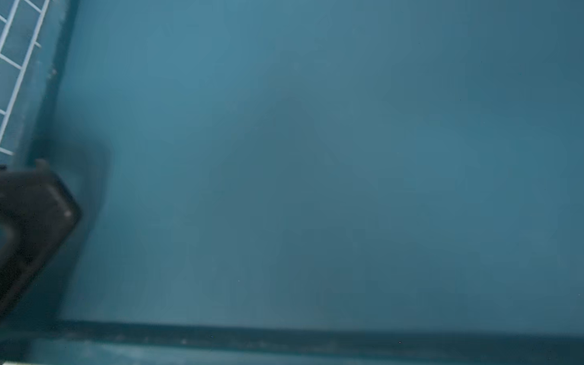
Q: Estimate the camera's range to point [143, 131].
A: The camera is 0.077 meters from point [143, 131].
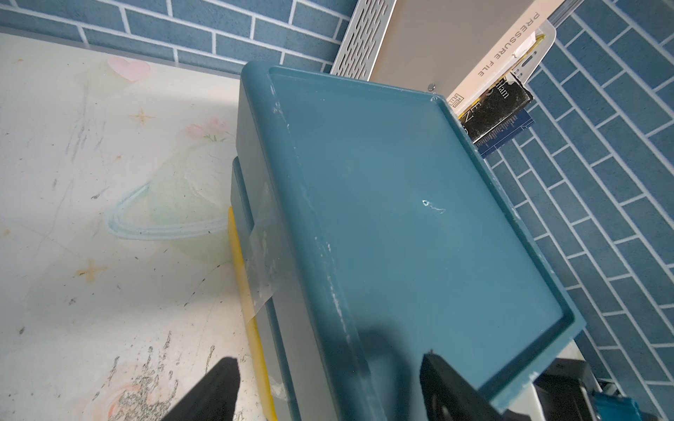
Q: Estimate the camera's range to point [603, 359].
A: The camera is 0.536 meters from point [603, 359].
